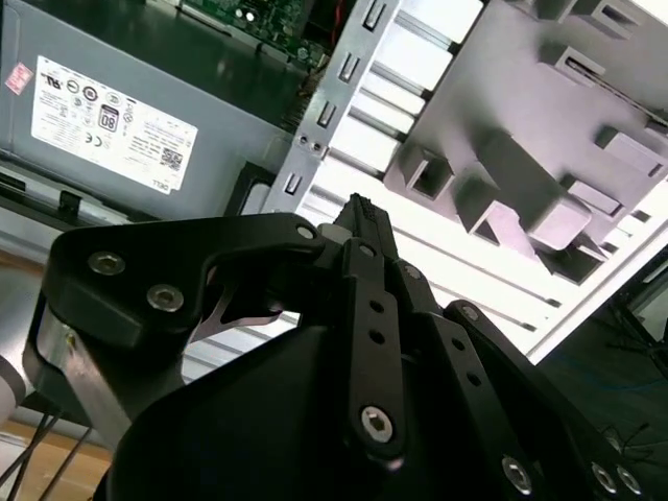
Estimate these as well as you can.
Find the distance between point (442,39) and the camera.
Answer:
317 mm
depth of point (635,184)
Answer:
363 mm
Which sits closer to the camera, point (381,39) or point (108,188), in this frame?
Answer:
Point (381,39)
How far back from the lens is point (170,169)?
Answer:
216 mm
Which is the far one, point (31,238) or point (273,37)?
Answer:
Point (273,37)
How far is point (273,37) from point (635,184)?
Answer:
333 mm
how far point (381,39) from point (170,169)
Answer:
124 mm
